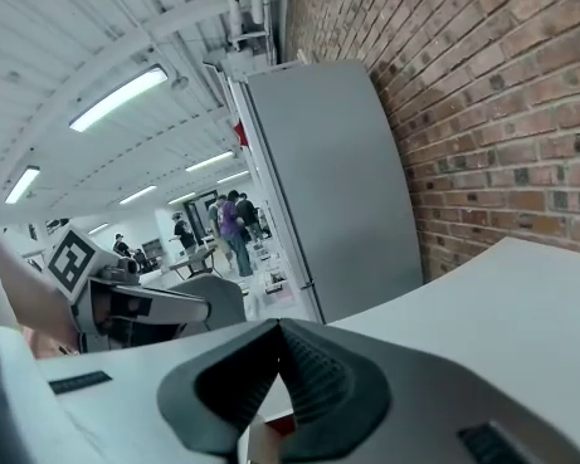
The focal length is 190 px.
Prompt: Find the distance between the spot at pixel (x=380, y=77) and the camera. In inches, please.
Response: 25.4

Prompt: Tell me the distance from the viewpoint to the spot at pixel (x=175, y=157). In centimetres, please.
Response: 340.7

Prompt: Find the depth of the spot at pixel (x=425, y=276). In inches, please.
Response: 32.5

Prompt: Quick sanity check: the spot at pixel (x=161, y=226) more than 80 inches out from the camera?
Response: Yes.

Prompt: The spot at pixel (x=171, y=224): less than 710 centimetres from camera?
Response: Yes.

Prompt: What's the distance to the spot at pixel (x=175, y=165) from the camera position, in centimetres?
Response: 343.4

